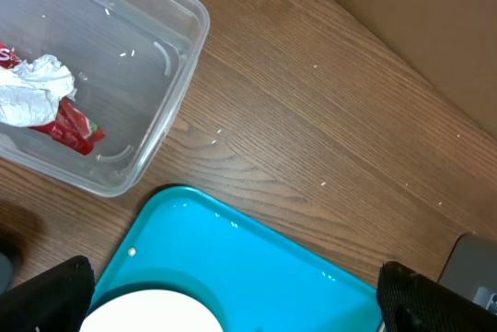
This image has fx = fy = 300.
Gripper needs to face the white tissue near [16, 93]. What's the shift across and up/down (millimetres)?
About 197 millimetres left and 15 millimetres up.

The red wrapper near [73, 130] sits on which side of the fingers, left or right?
Left, no doubt.

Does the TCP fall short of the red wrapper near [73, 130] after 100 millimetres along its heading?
Yes

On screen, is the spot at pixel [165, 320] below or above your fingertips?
In the image, the spot at pixel [165, 320] is below the fingertips.

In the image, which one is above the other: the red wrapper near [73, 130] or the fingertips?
In the image, the red wrapper near [73, 130] is above the fingertips.

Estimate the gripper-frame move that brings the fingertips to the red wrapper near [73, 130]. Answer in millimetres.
The gripper should go 164 millimetres left, 26 millimetres down and 212 millimetres forward.

